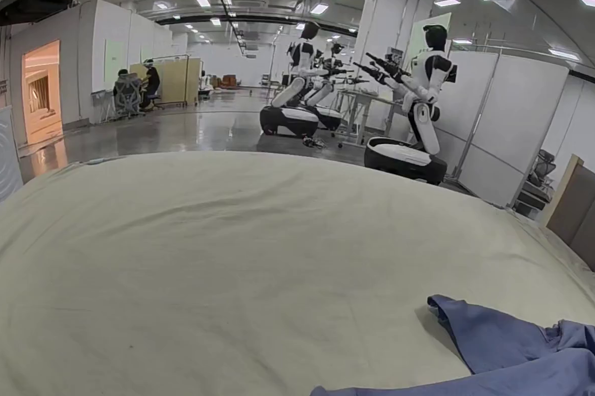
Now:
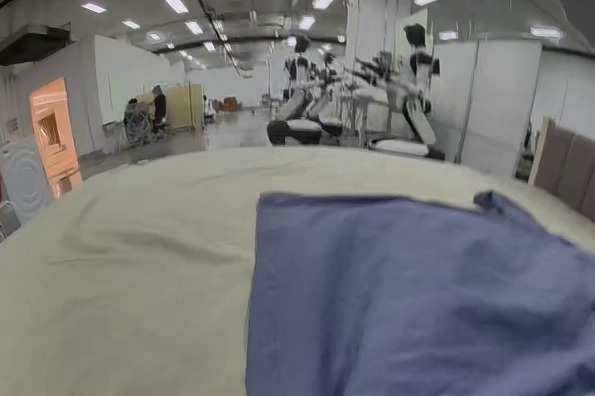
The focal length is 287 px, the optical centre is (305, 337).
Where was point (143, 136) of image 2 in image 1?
[131, 109]
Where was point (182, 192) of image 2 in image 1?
[95, 253]
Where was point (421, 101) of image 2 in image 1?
[430, 108]
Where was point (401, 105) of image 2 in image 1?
[408, 108]
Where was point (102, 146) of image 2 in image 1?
[89, 115]
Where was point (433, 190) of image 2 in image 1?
[452, 263]
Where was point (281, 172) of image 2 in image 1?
[242, 215]
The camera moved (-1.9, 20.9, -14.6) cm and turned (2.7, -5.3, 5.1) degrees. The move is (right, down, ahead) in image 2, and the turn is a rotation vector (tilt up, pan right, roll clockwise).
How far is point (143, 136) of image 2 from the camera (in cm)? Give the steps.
In image 1: (131, 109)
Lens distortion: too large to triangulate
Depth ≈ 453.0 cm
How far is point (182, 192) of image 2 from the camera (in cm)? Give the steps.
In image 1: (95, 253)
Lens distortion: too large to triangulate
Depth ≈ 48.0 cm
